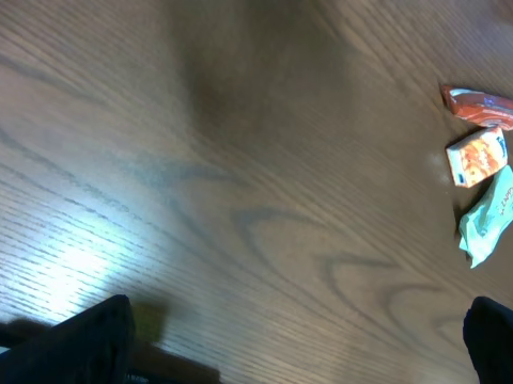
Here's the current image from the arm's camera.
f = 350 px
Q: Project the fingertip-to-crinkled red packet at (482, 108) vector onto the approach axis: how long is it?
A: 34.5 cm
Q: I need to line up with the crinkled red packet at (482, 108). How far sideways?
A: 22.0 cm right
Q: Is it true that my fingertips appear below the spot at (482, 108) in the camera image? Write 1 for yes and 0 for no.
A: 1
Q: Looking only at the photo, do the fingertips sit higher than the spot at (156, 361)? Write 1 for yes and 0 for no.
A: 1
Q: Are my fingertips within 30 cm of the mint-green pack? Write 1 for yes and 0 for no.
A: 0
